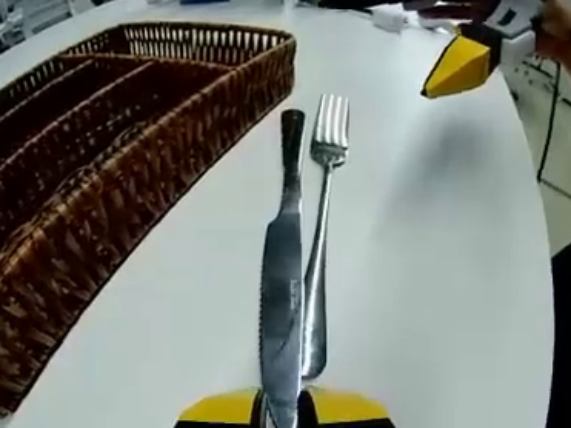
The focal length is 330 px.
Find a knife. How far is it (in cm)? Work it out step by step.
Pixel: (282, 285)
Edges: (262, 272), (302, 272)
Apparent size = 302 - 262 = 40 px
Physical size ≈ 1.9 cm
Distance from the camera = focal length · physical size / apparent size = 330 · 1.9 / 40 = 15.7 cm
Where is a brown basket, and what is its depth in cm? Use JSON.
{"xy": [16, 219], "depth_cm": 15.7}
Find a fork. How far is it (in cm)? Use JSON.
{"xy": [330, 142], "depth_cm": 21.3}
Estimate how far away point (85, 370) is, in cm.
12.3
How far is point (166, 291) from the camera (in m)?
0.149
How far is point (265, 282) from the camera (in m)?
0.149
